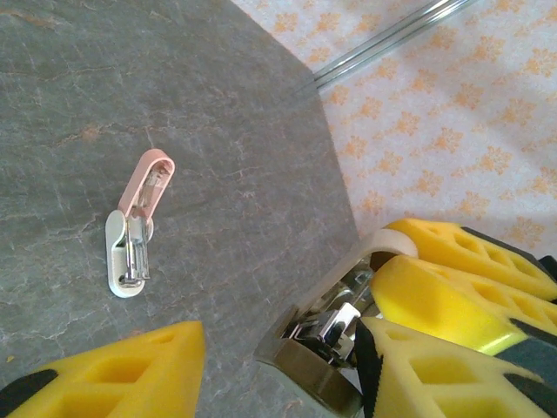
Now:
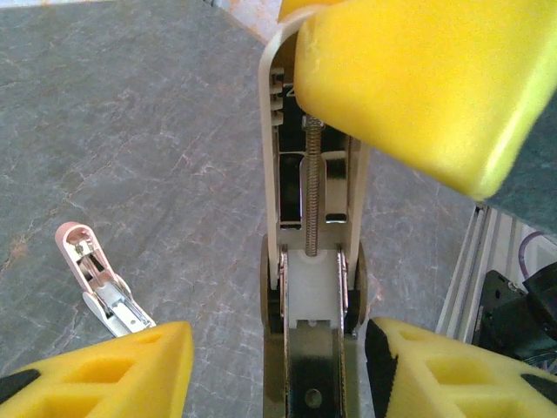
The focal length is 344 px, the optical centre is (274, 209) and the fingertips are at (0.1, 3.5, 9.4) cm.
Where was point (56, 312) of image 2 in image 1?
[79, 206]
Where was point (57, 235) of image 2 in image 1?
[145, 153]
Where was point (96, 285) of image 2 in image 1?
[131, 213]
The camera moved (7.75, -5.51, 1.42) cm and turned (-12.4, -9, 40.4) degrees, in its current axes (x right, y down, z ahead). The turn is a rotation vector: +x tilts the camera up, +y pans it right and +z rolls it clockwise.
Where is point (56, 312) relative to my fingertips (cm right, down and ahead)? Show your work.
Match in image 1: (79, 206)
Lens distortion: small
Corrected for the turn = (79, 206) rotated by (12.4, 9, -40.4) degrees = (160, 240)
Disparity in x = 160 - 56 = 104 px
Pixels from centre = 160 - 274 = -114 px
Depth = (focal length * move right - pixels from centre * move ahead) / disparity = (344 * 7.75 - (-114) * 1.42) / 104 = (2666 - (-161.88)) / 104 = 2827.88 / 104 = 27.2 cm
Right of the camera: about -17.5 cm
Down from the camera: about 8.2 cm
Offset = (right, down, depth) - fingertips = (-17.5, 8.2, 27.2) - (0.1, 3.5, 9.4) = (-17.6, 4.7, 17.8) cm
If I closed now, would that point be between the fingertips? no
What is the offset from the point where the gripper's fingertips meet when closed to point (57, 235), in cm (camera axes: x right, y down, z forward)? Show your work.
Match in image 1: (145, 153)
Lens distortion: small
Corrected for the turn = (145, 153) rotated by (12.4, 9, -40.4) degrees = (167, 163)
Disparity in x = 167 - 57 = 110 px
Pixels from centre = 167 - 274 = -107 px
Depth = (focal length * move right - pixels from centre * move ahead) / disparity = (344 * 7.75 - (-107) * 1.42) / 110 = (2666 - (-151.94)) / 110 = 2817.94 / 110 = 25.6 cm
Right of the camera: about -16.4 cm
Down from the camera: about 1.9 cm
Offset = (right, down, depth) - fingertips = (-16.4, 1.9, 25.6) - (0.1, 3.5, 9.4) = (-16.5, -1.6, 16.2) cm
If I closed now, would that point be between the fingertips? no
